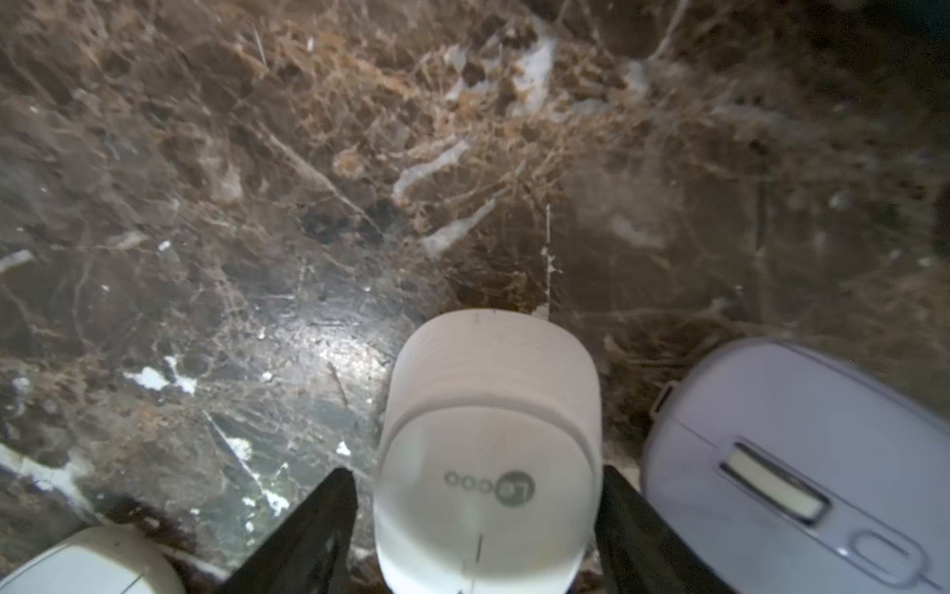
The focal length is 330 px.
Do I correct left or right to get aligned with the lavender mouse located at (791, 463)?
right
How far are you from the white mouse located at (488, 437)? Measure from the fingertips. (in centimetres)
approx. 3.1cm
